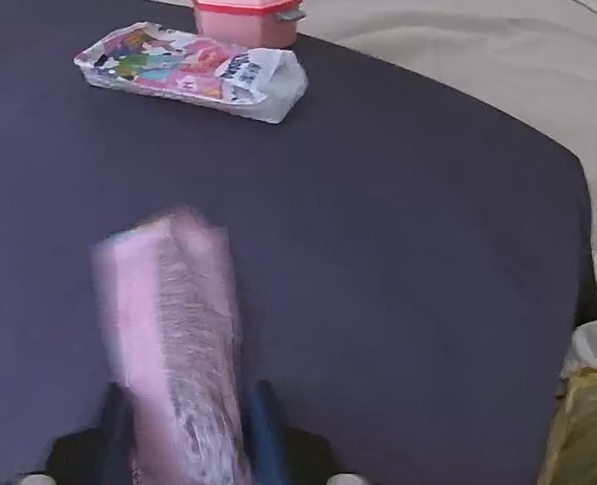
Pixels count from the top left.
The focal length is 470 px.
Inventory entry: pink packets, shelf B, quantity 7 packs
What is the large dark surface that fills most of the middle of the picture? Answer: A table top
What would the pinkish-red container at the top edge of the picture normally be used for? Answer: Storing things, such as food
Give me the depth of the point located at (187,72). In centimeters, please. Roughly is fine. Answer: 22 centimeters, roughly.
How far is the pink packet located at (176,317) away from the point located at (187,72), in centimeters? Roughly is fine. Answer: ~15 centimeters
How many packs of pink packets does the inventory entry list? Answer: The entry lists 7 packs of pink packets.
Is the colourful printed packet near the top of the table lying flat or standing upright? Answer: Lying flat
